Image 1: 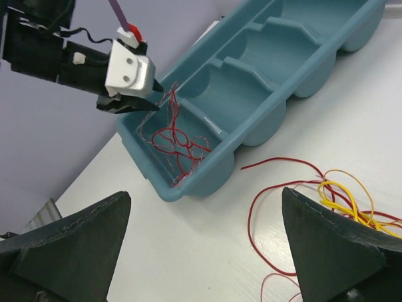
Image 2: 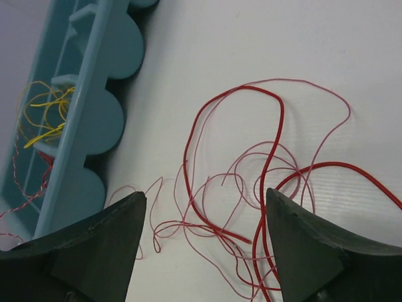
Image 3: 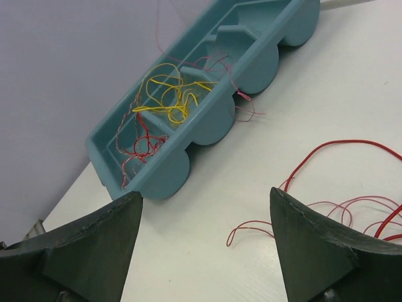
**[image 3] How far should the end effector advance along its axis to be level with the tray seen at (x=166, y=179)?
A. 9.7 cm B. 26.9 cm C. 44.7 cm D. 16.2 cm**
D

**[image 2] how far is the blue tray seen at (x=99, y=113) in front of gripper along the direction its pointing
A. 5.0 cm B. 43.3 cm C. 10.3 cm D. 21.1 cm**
D

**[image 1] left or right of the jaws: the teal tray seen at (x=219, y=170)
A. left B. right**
B

